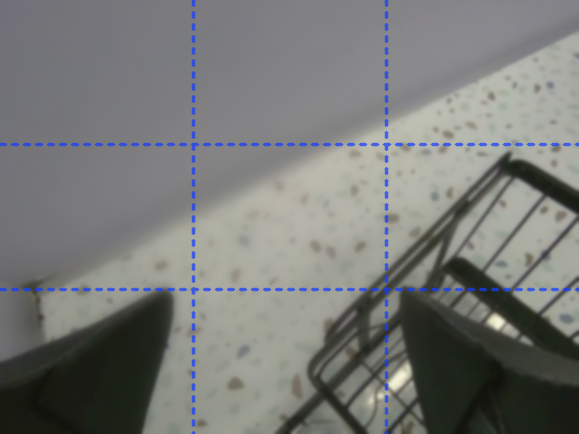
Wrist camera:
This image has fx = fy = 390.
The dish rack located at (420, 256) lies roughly 12 cm from the fingertips.
